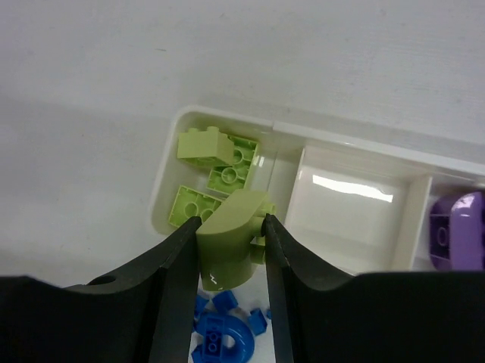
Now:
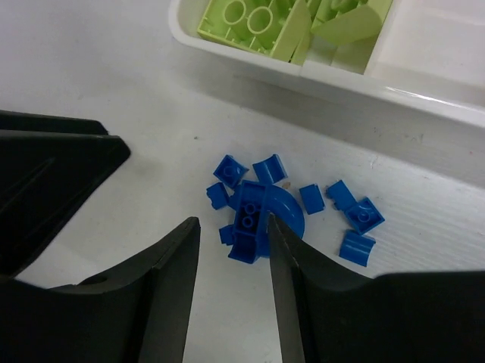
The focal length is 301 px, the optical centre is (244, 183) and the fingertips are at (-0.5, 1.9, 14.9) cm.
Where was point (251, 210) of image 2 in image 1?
[214, 338]
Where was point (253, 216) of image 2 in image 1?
[216, 342]
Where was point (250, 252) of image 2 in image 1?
out of view
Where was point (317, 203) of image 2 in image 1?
[261, 325]
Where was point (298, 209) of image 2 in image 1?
[248, 330]
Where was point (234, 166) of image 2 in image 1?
[198, 299]
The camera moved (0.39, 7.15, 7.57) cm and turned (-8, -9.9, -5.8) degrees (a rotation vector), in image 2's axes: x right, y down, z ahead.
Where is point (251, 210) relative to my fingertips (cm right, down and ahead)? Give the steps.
Match in image 1: (214, 338)
Lens distortion: small
Corrected for the turn = (214, 338) rotated by (8, 9.9, 5.8) degrees = (254, 286)
Disparity in y = 286 - 210 = 76 px
Pixels from centre = 286 - 183 = 103 px
Depth = (focal length * move down - pixels from centre * move ahead) / disparity = (301 * 7.15 - 103 * 7.57) / 76 = (2152.15 - 779.71) / 76 = 1372.44 / 76 = 18.1 cm
Right of the camera = (x - centre x) * depth / focal length = (251 - 244) * 18.1 / 301 = 0.4 cm
Down from the camera = (y - centre y) * depth / focal length = (210 - 183) * 18.1 / 301 = 1.6 cm
From the fingertips = (right, down, depth) - fingertips = (0.4, 1.6, 18.1) - (-0.5, 1.9, 14.9) = (0.9, -0.3, 3.2) cm
Is that point where the fingertips would close? no
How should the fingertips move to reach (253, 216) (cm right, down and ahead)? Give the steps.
Match in image 1: (216, 342)
Lens distortion: small
Corrected for the turn = (216, 342) rotated by (8, 9.9, 5.8) degrees = (255, 290)
Disparity in y = 290 - 216 = 74 px
Pixels from centre = 290 - 183 = 107 px
Depth = (focal length * move down - pixels from centre * move ahead) / disparity = (301 * 7.15 - 107 * 7.57) / 74 = (2152.15 - 809.99) / 74 = 1342.16 / 74 = 18.1 cm
Right of the camera = (x - centre x) * depth / focal length = (253 - 244) * 18.1 / 301 = 0.5 cm
Down from the camera = (y - centre y) * depth / focal length = (216 - 183) * 18.1 / 301 = 2.0 cm
From the fingertips = (right, down, depth) - fingertips = (0.5, 2.0, 18.1) - (-0.5, 1.9, 14.9) = (1.0, 0.1, 3.2) cm
Is that point where the fingertips would close? no
